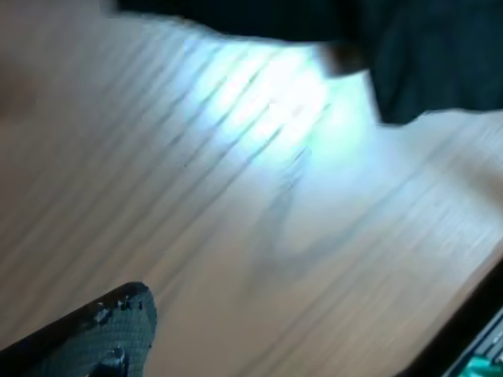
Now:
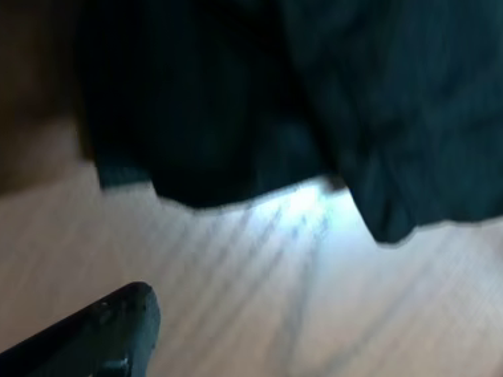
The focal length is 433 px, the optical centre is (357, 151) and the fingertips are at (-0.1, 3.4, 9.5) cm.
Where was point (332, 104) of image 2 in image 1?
out of view
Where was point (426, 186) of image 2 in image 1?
[442, 64]
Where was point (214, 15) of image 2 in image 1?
out of view
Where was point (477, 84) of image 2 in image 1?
out of view
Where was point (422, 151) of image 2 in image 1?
[446, 21]
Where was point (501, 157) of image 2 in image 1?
out of view
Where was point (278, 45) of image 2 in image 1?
out of view
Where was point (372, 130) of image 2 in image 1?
out of view
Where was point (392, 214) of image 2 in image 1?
[403, 91]
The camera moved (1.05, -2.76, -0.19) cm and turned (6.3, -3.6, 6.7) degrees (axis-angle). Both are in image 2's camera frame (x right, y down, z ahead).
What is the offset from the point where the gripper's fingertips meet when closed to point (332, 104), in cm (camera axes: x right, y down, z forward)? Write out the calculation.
Match in image 1: out of view, so can't triangulate
Depth by eye ≈ 11.8 cm
Right of the camera = (x - centre x) · depth / focal length = (332 - 357) · 11.8 / 433 = -0.7 cm
Down from the camera = (y - centre y) · depth / focal length = (104 - 151) · 11.8 / 433 = -1.3 cm
From the fingertips = (right, down, depth) - fingertips = (-0.7, -1.3, 11.8) - (-0.1, 3.4, 9.5) = (-0.6, -4.7, 2.3) cm
Would closing now pinch that exact spot? no
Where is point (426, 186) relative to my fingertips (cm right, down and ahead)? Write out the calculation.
Match in image 1: (442, 64)
Lens distortion: small
Corrected for the turn = (442, 64) rotated by (-6.3, 3.6, -6.7) degrees = (461, 101)
Disparity in y = 101 - 186 = -85 px
Pixels from centre = 101 - 151 = -50 px
Depth = (focal length · move down - pixels from centre · move ahead) / disparity = (433 · (-2.76) - (-50) · (-0.19)) / (-85) = (-1195.08 - 9.5) / (-85) = -1204.58 / (-85) = 14.2 cm
Right of the camera = (x - centre x) · depth / focal length = (426 - 357) · 14.2 / 433 = 2.3 cm
Down from the camera = (y - centre y) · depth / focal length = (186 - 151) · 14.2 / 433 = 1.1 cm
From the fingertips = (right, down, depth) - fingertips = (2.3, 1.1, 14.2) - (-0.1, 3.4, 9.5) = (2.4, -2.3, 4.7) cm
Would closing now pinch that exact spot? no
